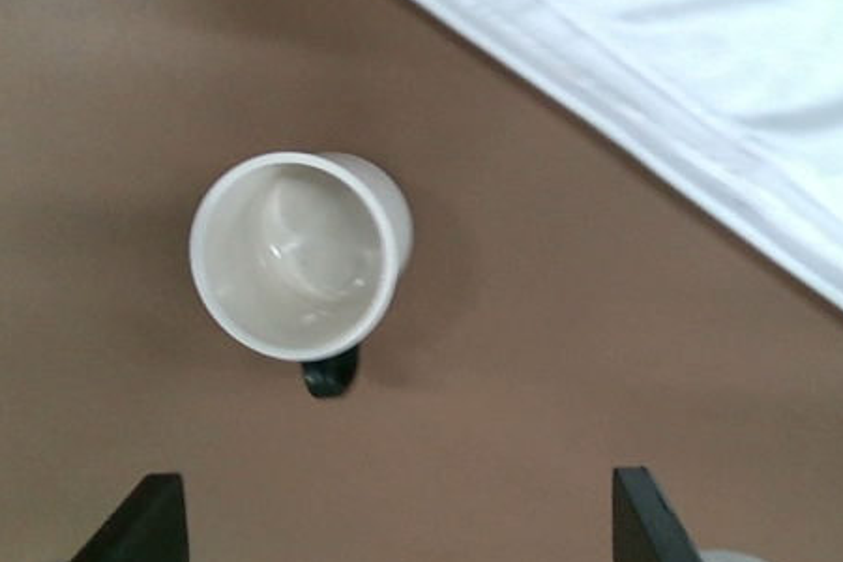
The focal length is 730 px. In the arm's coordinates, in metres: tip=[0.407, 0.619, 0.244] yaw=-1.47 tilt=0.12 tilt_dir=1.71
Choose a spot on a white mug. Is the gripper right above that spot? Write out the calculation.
White mug: pixel (302, 236)
Going straight down, the gripper lands at: (477, 274)
Gap right in the picture: about -0.090 m
Gap up in the picture: about 0.023 m
Picture right, in the arm's axes = (cos(yaw), sin(yaw)) = (cos(-1.47), sin(-1.47)) = (0.101, -0.995)
Picture up, in the arm's axes = (-sin(yaw), cos(yaw)) = (0.995, 0.101)
Move = gap right * picture right + gap up * picture up = -0.090 * (0.101, -0.995) + 0.023 * (0.995, 0.101) = (0.014, 0.092) m
Target = tip + move = (0.407, 0.619) + (0.014, 0.092) = (0.421, 0.711) m
Length of the move = sqrt(0.014^2 + 0.092^2) = 0.093 m
Lined up (within 0.02 m)? 0.093 >= 0.02, so no
